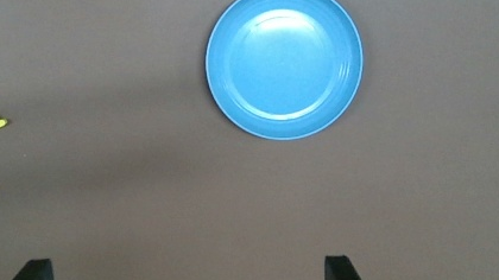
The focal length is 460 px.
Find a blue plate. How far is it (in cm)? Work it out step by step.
Location: (283, 56)
Edge pixels: (206, 61), (361, 61)
Size in the image = 361 - 206 = 155 px
Actual size: about 19.5 cm
Depth = focal length * actual size / size in the image = 460 * 19.5 / 155 = 57.9 cm
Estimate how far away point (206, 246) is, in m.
0.642
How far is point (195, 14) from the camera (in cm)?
58.8
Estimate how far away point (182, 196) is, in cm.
62.9
